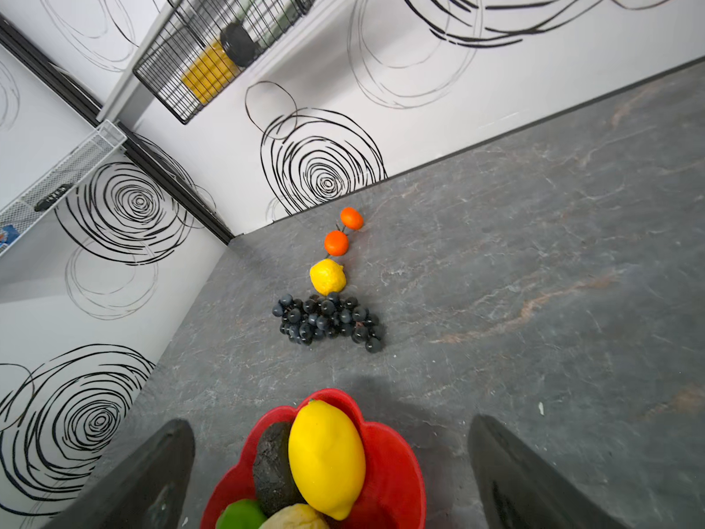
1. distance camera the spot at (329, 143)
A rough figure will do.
63 cm.
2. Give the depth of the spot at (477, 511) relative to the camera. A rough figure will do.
24 cm.
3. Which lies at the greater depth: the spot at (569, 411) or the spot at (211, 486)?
The spot at (211, 486).
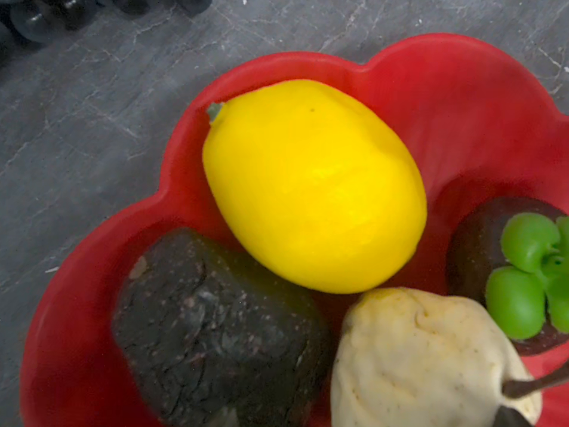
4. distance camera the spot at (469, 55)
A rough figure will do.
16 cm.
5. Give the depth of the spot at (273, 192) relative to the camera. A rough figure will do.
12 cm.
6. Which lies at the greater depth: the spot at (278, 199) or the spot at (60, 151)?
The spot at (60, 151).
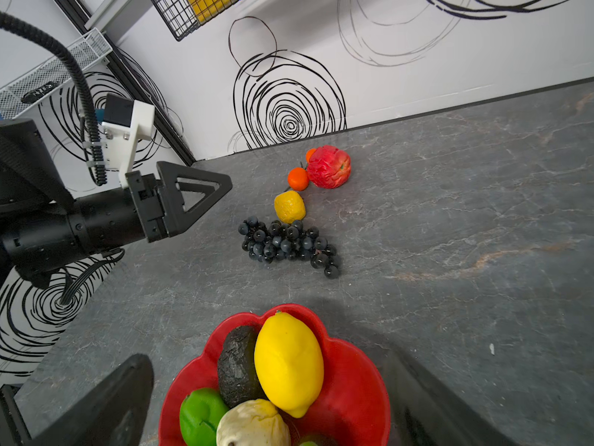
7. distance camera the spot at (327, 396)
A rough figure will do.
26 cm.
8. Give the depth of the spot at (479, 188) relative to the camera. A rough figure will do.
36 cm.
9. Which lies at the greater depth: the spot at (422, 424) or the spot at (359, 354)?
The spot at (359, 354).
